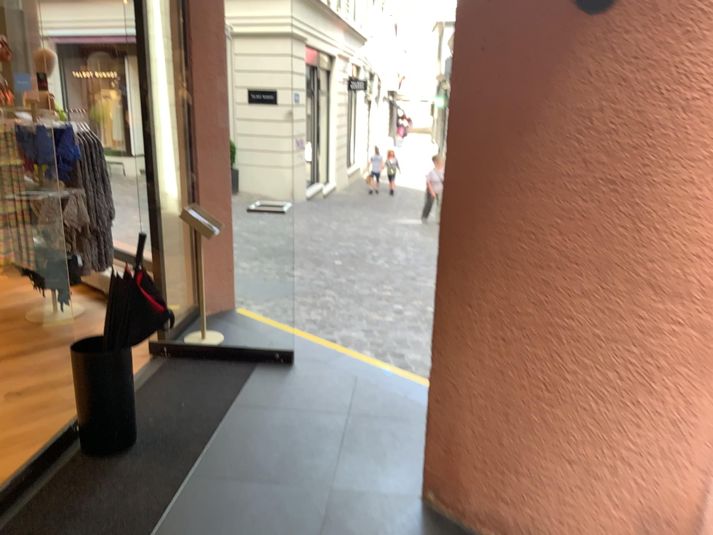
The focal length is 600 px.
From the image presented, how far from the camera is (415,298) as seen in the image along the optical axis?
4902 mm

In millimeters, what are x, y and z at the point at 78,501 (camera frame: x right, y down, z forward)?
(-1043, 894, 2279)

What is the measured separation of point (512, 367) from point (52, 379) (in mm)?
2522

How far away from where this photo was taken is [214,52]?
402 centimetres

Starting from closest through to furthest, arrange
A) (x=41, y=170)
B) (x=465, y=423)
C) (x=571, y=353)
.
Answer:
1. (x=571, y=353)
2. (x=465, y=423)
3. (x=41, y=170)

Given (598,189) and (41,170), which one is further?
(41,170)

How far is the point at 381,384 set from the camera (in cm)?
329

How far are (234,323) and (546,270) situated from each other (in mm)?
2551

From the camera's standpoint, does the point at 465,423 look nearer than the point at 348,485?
Yes

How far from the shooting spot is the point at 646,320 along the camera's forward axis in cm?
167

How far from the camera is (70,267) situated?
4.22 meters

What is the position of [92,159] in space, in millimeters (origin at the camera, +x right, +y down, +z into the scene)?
(-1802, -759, 4152)

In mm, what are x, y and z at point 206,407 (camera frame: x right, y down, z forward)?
(-725, 698, 2992)

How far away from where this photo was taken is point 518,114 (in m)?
1.83

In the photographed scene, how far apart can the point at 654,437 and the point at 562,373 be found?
0.31 m

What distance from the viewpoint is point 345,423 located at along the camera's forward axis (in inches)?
114

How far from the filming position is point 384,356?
3861 millimetres

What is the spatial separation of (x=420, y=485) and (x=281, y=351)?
1.35m

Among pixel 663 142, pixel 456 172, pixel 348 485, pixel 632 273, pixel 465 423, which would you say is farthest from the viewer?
pixel 348 485

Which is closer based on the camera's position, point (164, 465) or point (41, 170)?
point (164, 465)

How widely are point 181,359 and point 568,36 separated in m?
2.72

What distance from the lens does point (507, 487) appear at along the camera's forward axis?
2125 mm

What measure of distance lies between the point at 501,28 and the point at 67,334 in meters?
3.39
